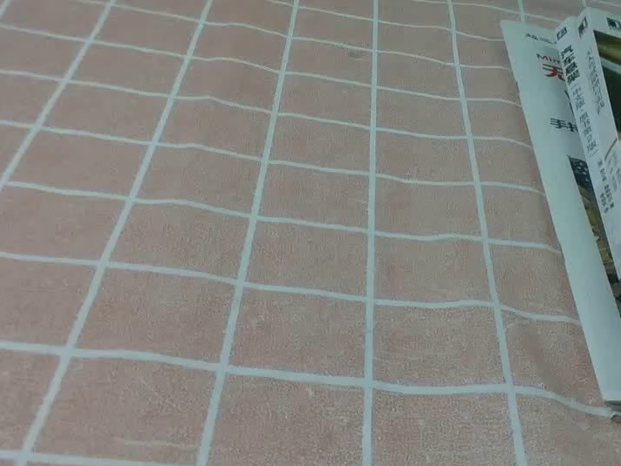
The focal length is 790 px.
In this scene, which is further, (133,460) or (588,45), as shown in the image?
(588,45)

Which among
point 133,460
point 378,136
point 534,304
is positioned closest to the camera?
point 133,460

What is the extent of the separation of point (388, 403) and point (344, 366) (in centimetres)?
2.3

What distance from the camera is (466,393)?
28.9 cm

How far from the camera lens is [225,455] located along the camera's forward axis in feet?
0.866

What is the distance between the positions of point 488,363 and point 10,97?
0.265 m

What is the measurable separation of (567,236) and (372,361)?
121mm

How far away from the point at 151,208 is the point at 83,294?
0.057 meters

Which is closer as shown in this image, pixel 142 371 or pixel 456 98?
pixel 142 371

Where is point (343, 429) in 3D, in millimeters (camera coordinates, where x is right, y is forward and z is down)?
(11, 274, 69)

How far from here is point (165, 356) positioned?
293 mm

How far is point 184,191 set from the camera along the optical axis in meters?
0.364

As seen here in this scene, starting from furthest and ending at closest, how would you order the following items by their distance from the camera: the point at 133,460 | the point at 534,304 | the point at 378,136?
the point at 378,136 > the point at 534,304 > the point at 133,460

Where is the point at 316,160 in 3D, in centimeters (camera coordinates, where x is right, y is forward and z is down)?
(0.3, 39.3, -3.6)

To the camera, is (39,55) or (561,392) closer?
(561,392)

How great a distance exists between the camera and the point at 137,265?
12.86 inches

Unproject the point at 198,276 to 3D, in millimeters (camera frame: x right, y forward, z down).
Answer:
(-45, 324, 17)

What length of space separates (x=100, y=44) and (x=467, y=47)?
22.2 centimetres

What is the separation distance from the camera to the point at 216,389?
0.283 m

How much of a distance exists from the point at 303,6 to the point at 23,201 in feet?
0.801

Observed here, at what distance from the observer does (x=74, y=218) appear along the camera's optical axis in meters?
0.344

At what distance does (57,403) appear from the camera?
0.275 meters

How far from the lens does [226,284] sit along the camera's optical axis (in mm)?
323
